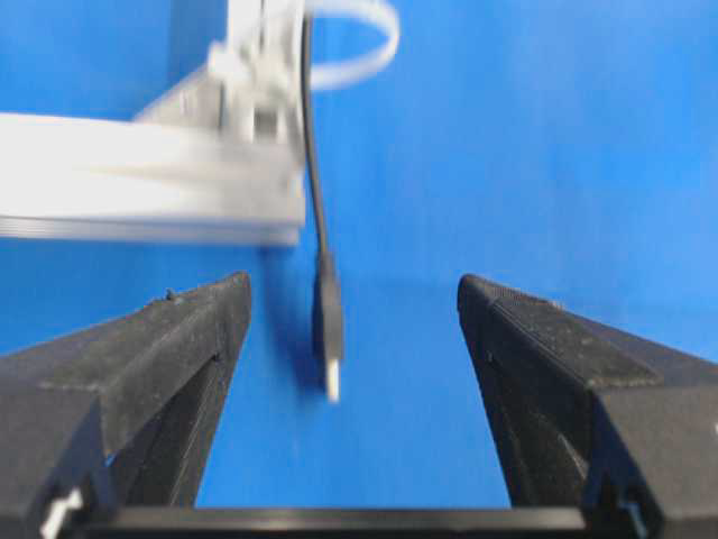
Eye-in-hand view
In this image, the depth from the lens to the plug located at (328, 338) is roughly 23.0 centimetres.
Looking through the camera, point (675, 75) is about 31.3 centimetres away.
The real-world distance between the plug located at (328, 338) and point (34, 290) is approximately 10.0 centimetres.
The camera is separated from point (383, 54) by 28.5 centimetres.
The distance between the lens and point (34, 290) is 23.8 centimetres.
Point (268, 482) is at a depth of 23.5 centimetres.
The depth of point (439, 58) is 29.3 centimetres.
